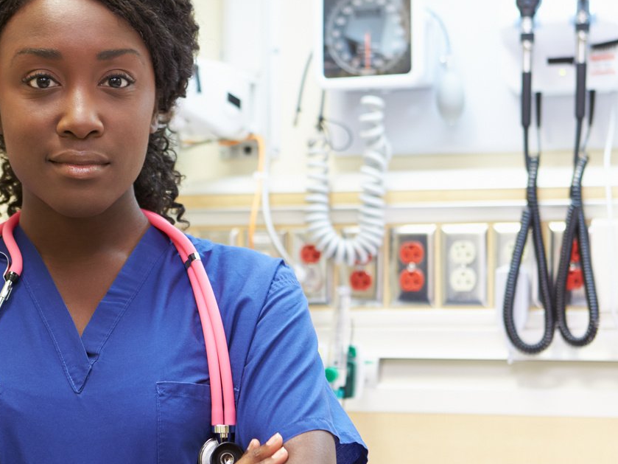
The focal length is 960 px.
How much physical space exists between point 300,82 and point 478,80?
38cm

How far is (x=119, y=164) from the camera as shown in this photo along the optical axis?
3.19 ft

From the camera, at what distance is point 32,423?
0.93 m

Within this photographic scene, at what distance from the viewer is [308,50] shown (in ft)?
6.99

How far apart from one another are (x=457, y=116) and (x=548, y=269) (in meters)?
0.37

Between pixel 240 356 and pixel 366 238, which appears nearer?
pixel 240 356

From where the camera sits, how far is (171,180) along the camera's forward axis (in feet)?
4.02

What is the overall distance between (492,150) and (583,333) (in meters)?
0.42

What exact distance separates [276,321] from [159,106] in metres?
0.28

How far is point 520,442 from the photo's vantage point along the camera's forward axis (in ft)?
6.15

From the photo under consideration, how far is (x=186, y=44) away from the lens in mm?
1094

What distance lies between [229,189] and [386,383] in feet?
1.72

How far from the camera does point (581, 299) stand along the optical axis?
6.05ft

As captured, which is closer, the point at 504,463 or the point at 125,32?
the point at 125,32

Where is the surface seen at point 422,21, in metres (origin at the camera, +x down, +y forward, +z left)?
(-0.41, 1.90, -0.22)

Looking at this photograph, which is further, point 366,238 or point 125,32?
point 366,238

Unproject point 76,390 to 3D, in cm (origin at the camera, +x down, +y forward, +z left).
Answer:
(16, 95, 23)

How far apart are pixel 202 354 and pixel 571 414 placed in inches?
42.7

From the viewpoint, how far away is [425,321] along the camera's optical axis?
6.31ft

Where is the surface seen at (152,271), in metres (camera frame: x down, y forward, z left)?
(0.04, 1.05, 0.17)

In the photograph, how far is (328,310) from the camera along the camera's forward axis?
1.98 m
